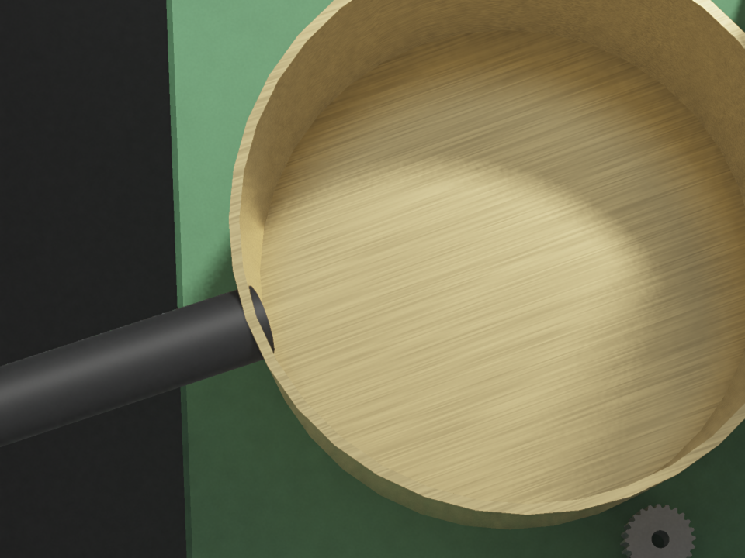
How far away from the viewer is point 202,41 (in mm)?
898

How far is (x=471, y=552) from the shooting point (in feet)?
2.860

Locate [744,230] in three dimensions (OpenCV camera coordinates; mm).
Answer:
(119, -16, 885)

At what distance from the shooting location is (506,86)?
0.892 meters

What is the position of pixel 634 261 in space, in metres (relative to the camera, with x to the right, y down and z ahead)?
(0.084, -0.006, 0.883)

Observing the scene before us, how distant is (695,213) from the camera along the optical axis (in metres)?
0.885

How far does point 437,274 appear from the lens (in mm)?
882

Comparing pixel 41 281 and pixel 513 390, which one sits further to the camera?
pixel 41 281

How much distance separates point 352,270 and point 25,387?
14.6cm

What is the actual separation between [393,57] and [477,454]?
132 mm

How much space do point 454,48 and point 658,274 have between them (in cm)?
9.9

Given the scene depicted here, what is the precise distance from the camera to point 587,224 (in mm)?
885

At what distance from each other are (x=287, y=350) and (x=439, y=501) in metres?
0.115

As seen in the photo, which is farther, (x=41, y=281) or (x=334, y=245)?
(x=41, y=281)

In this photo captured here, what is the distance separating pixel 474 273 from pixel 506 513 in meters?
0.122

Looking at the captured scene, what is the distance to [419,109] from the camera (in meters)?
0.891

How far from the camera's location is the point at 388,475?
2.560ft

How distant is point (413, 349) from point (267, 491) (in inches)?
2.55

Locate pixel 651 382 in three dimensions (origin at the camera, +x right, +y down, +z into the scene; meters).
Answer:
(0.089, 0.033, 0.877)

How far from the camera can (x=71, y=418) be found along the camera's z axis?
780 millimetres
